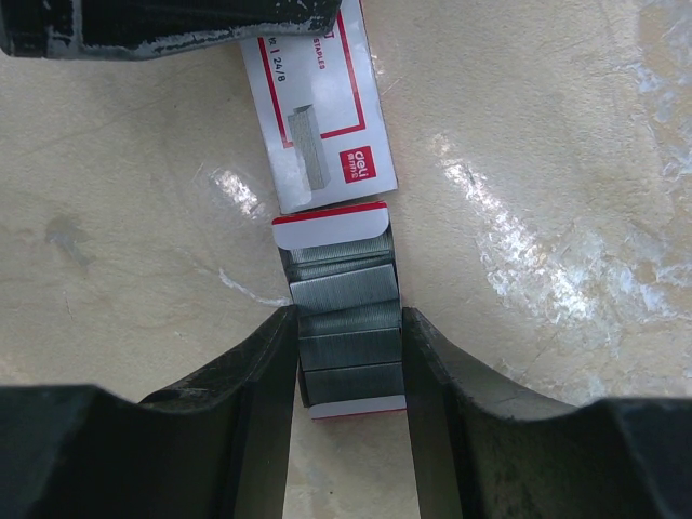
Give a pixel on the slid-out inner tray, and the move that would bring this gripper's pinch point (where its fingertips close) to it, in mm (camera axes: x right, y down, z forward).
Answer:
[330,227], offset (-6, -30, -16)

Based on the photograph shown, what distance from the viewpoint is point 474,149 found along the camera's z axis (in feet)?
0.46

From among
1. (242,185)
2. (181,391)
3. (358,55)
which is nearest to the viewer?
(181,391)

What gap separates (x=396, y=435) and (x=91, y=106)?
163mm

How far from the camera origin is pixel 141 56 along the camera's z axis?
82mm

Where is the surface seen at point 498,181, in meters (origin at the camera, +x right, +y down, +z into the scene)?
(0.049, -0.029, 0.143)

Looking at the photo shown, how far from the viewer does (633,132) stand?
5.40 inches

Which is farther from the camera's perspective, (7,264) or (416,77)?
(7,264)

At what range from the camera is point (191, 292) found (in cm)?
15.7

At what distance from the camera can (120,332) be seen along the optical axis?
162mm

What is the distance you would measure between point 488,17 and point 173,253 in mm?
134

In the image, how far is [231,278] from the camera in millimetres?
155

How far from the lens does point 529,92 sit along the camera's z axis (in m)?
0.14

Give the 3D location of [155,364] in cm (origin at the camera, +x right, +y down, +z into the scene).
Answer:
(-7.7, 3.8, 16.3)

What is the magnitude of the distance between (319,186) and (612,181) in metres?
0.10

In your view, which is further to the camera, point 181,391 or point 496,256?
point 496,256

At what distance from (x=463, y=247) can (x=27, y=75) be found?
16.4 cm

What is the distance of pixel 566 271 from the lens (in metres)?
0.15
